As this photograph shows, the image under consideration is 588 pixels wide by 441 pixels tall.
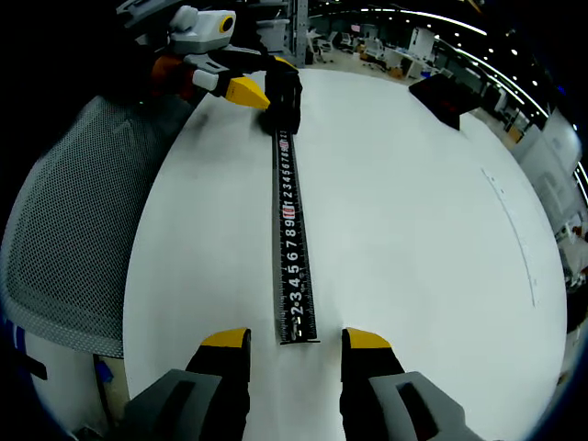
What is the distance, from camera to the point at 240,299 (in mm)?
136

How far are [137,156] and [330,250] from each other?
10.50 inches

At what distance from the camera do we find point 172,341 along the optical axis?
0.115m

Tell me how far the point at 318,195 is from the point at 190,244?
0.128m

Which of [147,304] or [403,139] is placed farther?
[403,139]

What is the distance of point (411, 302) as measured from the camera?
0.452 feet

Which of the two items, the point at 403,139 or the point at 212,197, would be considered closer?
the point at 212,197

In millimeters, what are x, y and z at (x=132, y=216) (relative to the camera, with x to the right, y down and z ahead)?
(-194, -20, 171)

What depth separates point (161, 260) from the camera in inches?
5.76

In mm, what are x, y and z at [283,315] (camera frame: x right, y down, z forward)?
(-8, 55, 121)

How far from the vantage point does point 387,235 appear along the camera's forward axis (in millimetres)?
167

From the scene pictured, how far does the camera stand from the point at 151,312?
123 mm

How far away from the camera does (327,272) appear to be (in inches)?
5.88

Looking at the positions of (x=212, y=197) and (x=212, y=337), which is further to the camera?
(x=212, y=197)

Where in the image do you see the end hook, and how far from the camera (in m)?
(299, 339), 0.111 m

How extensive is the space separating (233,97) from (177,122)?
0.191 meters

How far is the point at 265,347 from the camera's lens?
0.121 metres

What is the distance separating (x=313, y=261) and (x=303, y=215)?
1.57 inches
